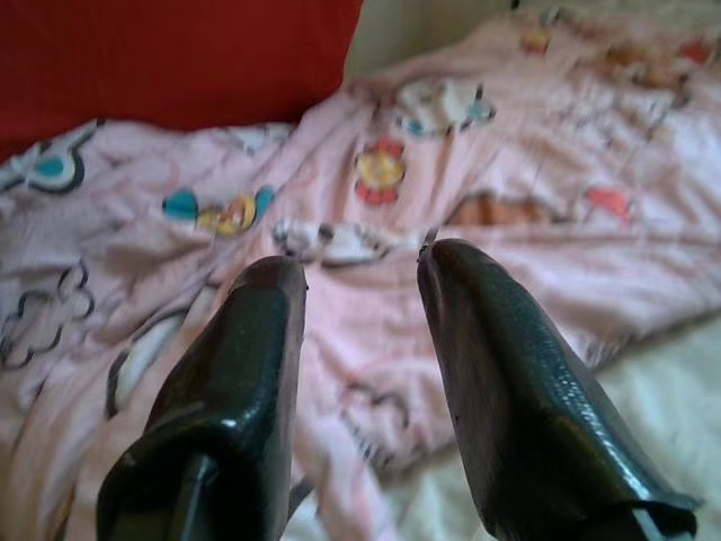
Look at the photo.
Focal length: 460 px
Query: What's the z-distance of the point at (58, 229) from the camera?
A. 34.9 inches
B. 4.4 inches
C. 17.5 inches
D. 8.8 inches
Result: C
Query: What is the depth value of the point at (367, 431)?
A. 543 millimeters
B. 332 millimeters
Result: B
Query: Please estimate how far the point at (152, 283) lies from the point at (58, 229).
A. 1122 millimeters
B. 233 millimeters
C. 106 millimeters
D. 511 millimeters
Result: C
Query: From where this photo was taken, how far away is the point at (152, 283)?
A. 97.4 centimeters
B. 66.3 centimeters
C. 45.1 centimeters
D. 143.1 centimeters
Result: C
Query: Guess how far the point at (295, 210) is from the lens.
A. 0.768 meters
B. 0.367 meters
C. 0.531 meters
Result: C
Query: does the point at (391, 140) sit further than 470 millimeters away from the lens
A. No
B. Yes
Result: B
